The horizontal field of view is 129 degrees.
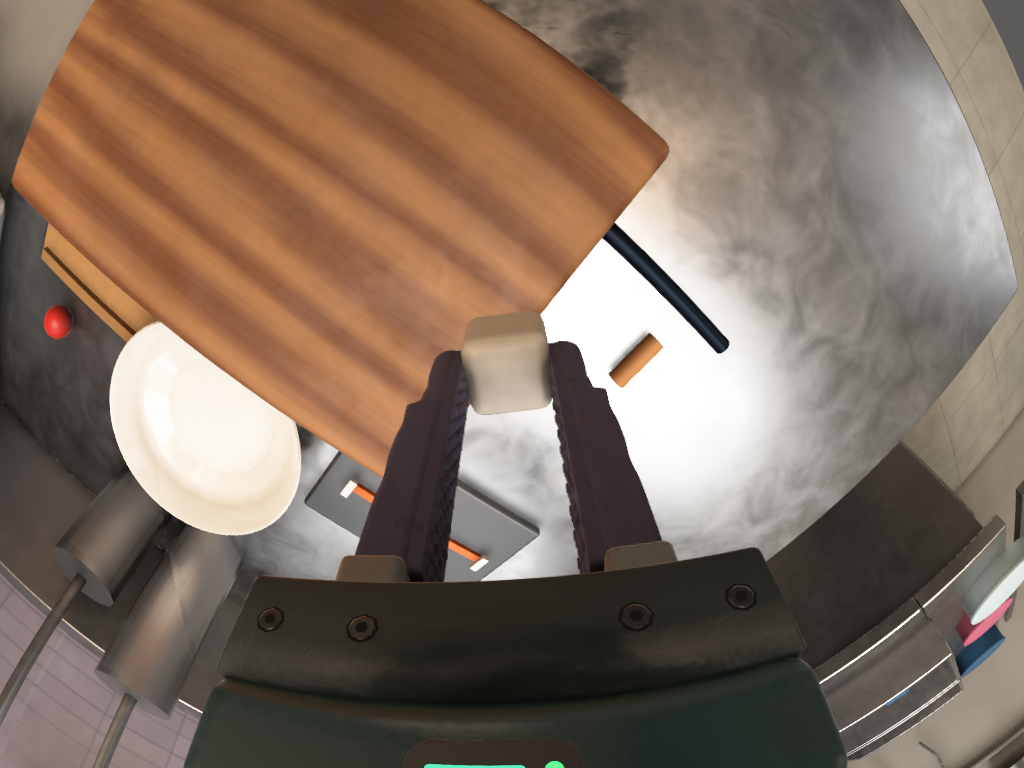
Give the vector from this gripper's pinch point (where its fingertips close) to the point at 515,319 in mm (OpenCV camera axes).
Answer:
(3, -17, -6)

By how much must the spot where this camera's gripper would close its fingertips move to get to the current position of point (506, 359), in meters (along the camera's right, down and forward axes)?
(0.000, -0.002, -0.018)

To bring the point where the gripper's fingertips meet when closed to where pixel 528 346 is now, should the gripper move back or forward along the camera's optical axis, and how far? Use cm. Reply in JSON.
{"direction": "back", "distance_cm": 1.9}

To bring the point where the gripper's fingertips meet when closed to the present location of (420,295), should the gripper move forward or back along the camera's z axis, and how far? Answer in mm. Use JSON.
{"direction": "forward", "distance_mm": 134}

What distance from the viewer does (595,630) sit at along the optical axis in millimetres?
52

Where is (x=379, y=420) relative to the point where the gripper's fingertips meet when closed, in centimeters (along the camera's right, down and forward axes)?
(-9.8, 3.4, 16.2)

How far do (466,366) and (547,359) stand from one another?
27 millimetres

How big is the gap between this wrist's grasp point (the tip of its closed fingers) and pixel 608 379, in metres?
0.241

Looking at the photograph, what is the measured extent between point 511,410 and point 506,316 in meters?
0.035

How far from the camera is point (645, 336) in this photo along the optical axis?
36.8 centimetres

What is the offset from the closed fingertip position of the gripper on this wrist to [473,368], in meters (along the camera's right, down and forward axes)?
(-0.011, 0.001, -0.016)

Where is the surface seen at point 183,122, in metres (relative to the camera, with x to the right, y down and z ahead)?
(-0.244, -0.194, 0.236)

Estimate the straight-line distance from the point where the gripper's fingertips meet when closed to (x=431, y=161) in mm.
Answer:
181

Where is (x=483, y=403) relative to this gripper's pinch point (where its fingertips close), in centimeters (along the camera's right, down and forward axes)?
(-0.8, 1.3, -1.0)

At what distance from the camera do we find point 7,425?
39.2cm

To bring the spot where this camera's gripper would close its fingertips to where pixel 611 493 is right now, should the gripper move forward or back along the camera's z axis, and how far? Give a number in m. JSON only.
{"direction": "back", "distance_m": 0.079}

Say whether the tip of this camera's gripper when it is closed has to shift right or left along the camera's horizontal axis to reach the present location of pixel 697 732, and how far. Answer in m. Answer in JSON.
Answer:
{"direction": "right", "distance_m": 0.022}

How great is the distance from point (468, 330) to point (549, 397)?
0.122 feet

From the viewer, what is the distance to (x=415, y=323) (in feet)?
1.012

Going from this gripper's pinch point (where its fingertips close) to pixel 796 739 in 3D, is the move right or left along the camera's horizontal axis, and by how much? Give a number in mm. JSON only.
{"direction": "right", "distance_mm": 33}
